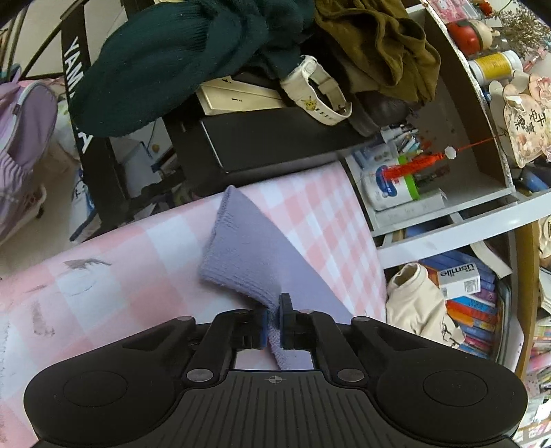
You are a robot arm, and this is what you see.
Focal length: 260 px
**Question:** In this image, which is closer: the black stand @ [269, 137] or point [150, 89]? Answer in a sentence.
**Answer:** Point [150, 89] is the nearer one.

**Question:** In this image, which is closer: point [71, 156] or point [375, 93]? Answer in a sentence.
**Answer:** Point [375, 93] is the nearer one.

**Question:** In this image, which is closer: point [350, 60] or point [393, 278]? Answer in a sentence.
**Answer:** Point [350, 60] is the nearer one.

